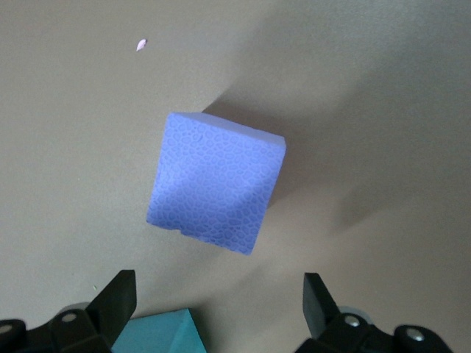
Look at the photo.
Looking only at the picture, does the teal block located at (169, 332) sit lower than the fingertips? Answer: yes
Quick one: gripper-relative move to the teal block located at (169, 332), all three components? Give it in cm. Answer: 4.1 left, 5.6 down, 4.3 forward
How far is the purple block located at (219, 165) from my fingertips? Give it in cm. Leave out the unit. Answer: 7.4
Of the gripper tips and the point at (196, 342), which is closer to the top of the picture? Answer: the gripper tips
